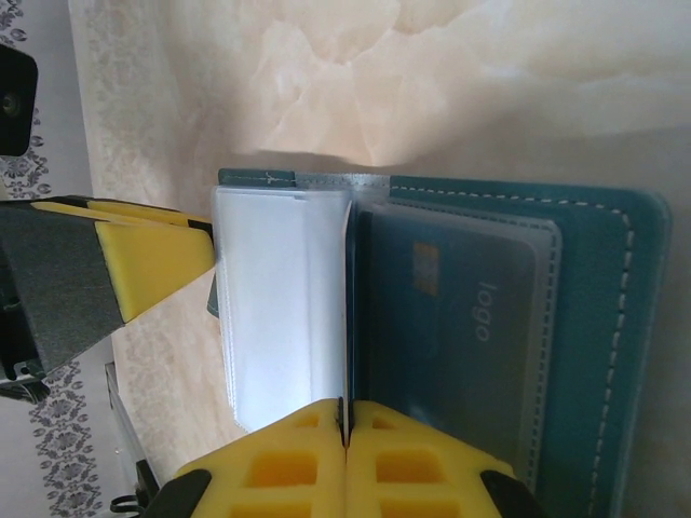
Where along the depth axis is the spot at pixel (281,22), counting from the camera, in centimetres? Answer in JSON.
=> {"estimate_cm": 13.7}
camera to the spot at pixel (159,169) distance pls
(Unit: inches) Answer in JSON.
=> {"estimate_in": 10.6}
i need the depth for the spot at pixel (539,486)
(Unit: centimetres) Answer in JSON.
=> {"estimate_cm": 8.1}
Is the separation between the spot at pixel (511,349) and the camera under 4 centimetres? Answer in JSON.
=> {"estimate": false}
